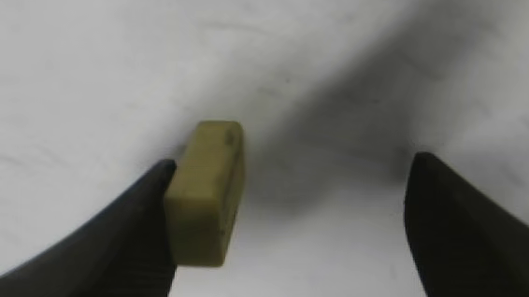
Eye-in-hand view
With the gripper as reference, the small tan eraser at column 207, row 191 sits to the left.
